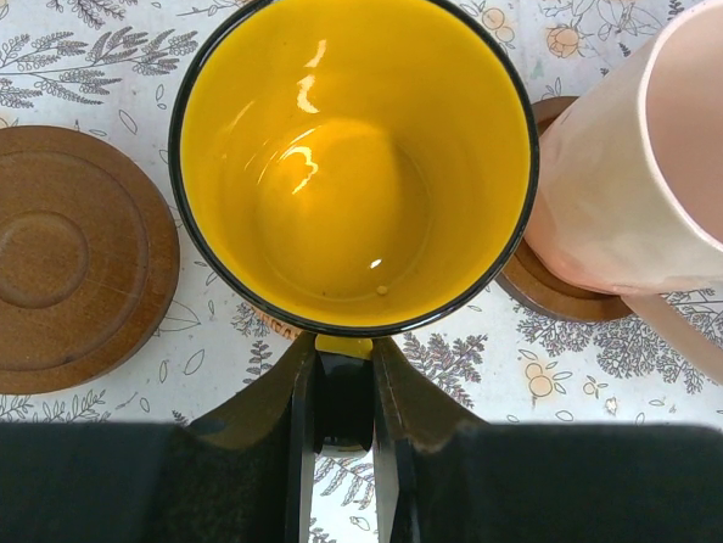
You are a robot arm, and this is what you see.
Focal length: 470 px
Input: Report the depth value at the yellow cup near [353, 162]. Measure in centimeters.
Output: Around 17.7 cm
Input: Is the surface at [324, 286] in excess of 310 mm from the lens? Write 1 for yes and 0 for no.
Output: 0
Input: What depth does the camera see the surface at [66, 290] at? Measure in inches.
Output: Around 7.4 in
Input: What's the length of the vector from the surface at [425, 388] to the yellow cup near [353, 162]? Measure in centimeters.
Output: Around 10.5 cm
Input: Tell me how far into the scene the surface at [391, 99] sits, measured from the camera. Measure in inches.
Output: Around 6.1 in
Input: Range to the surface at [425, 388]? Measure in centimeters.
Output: Around 9.5 cm
